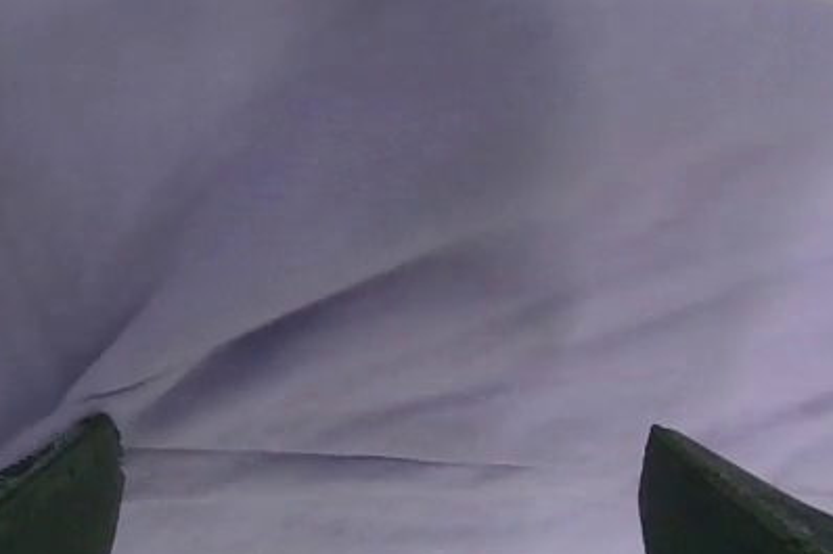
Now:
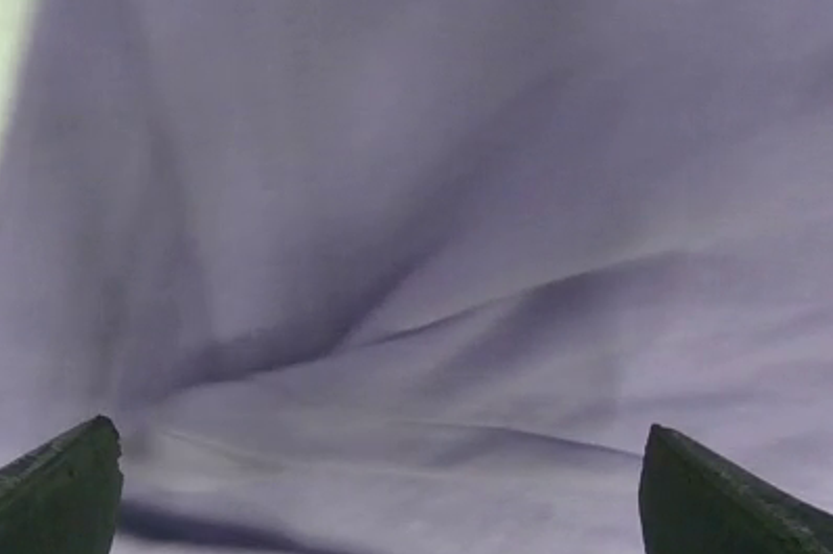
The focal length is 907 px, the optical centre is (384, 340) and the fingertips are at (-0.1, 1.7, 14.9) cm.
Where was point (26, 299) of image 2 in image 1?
out of view
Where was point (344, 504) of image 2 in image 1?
[134, 552]
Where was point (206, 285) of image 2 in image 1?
out of view
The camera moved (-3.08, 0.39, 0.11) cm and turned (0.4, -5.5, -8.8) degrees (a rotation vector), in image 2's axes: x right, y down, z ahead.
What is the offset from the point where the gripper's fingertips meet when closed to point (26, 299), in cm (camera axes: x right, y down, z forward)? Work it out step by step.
Match in image 1: out of view, so can't triangulate
Depth by eye ≈ 15.5 cm
Right of the camera = (x - centre x) * depth / focal length = (26 - 384) * 15.5 / 907 = -6.1 cm
Down from the camera = (y - centre y) * depth / focal length = (299 - 340) * 15.5 / 907 = -0.7 cm
From the fingertips = (right, down, depth) - fingertips = (-6.1, -0.7, 15.5) - (-0.1, 1.7, 14.9) = (-6.0, -2.4, 0.6) cm
Is that point where the fingertips would close? no
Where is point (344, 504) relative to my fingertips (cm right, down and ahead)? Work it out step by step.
Match in image 1: (134, 552)
Lens distortion: small
Without the rotation = (134, 552) rotated by (-0.4, 5.5, 8.8) degrees = (196, 520)
Shift in x = 196 - 344 = -148 px
Pixels from centre = 196 - 384 = -188 px
Depth = (focal length * move right - pixels from centre * move ahead) / shift = (907 * (-3.08) - (-188) * 0.11) / (-148) = (-2793.56 - (-20.68)) / (-148) = -2772.88 / (-148) = 18.7 cm
Right of the camera = (x - centre x) * depth / focal length = (344 - 384) * 18.7 / 907 = -0.8 cm
Down from the camera = (y - centre y) * depth / focal length = (504 - 340) * 18.7 / 907 = 3.4 cm
From the fingertips = (right, down, depth) - fingertips = (-0.8, 3.4, 18.7) - (-0.1, 1.7, 14.9) = (-0.7, 1.7, 3.8) cm
Is that point where the fingertips would close? no
